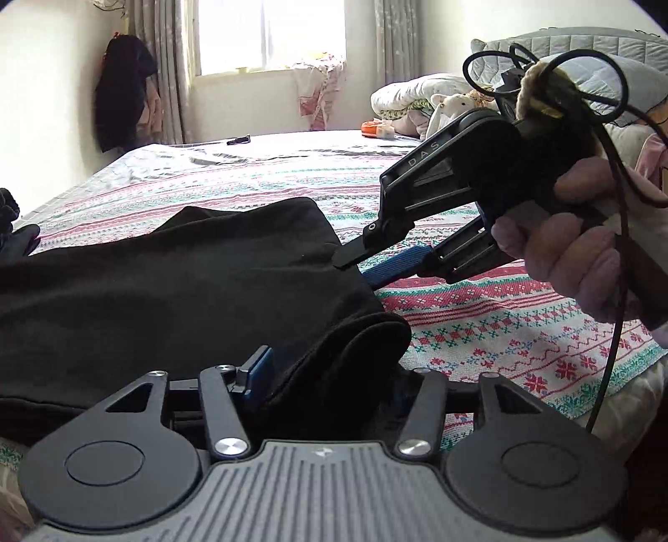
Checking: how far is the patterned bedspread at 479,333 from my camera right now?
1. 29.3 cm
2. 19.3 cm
2
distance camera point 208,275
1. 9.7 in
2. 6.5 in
1
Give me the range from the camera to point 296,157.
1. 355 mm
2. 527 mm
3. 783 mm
3
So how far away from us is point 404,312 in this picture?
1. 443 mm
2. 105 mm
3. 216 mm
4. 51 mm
3
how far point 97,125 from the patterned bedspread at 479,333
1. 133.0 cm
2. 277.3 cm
2
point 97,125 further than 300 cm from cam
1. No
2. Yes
1
